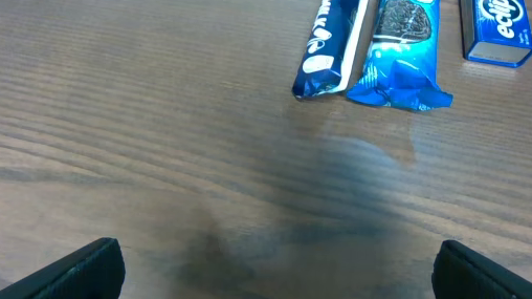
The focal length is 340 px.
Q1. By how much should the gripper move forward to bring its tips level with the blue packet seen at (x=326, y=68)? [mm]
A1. 135

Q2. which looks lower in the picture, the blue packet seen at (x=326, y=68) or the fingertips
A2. the fingertips

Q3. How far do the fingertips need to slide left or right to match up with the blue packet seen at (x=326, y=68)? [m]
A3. 0.031 to the right

